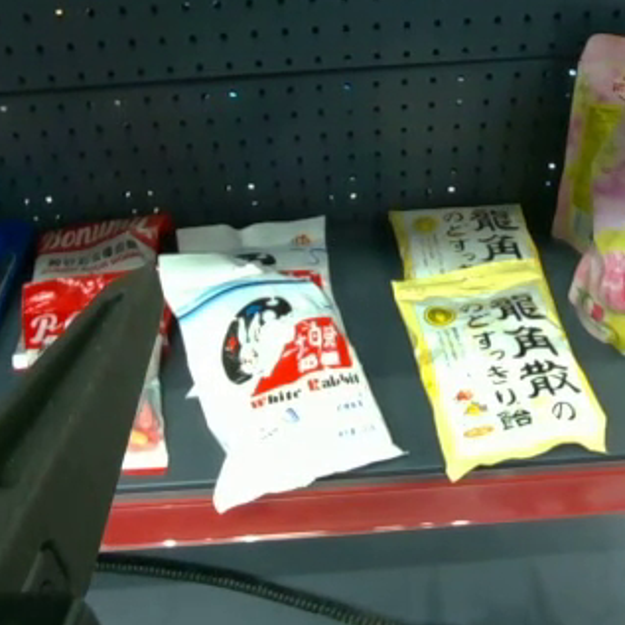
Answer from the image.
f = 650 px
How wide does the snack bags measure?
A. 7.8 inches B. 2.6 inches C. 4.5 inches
C. 4.5 inches
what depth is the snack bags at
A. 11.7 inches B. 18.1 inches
B. 18.1 inches
